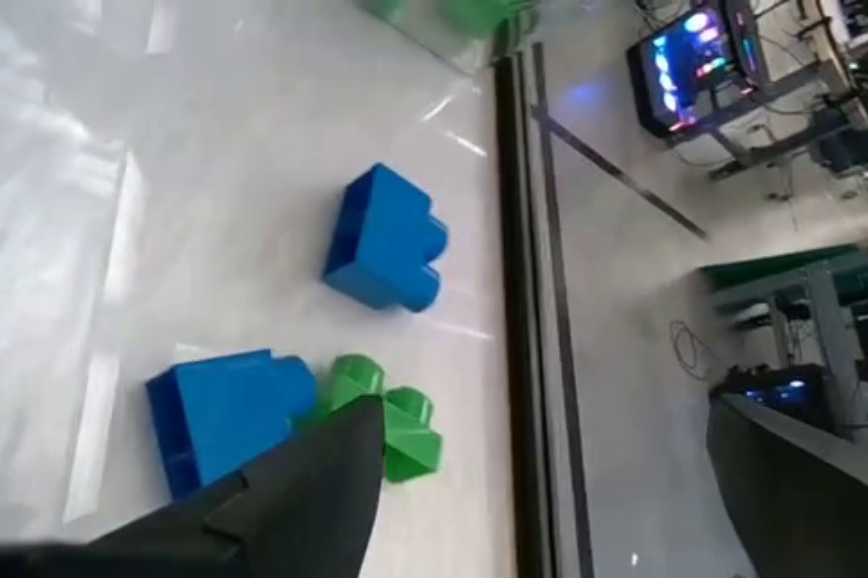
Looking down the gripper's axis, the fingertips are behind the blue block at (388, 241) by 19.7 centimeters.
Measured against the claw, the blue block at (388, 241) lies left.
